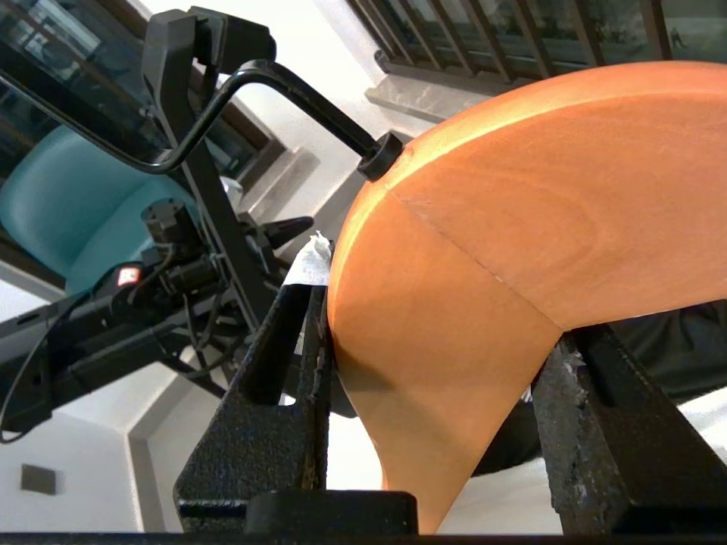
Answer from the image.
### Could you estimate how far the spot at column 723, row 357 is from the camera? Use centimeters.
Looks like 55.0 cm.

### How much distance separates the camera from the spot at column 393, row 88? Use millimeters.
Somewhere near 1455 mm.

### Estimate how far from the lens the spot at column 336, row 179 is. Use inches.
The spot at column 336, row 179 sits about 68.4 in away.

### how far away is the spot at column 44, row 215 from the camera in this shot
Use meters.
The depth is 1.288 m.

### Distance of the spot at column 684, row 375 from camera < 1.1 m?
yep

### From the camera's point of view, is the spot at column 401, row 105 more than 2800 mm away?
nope

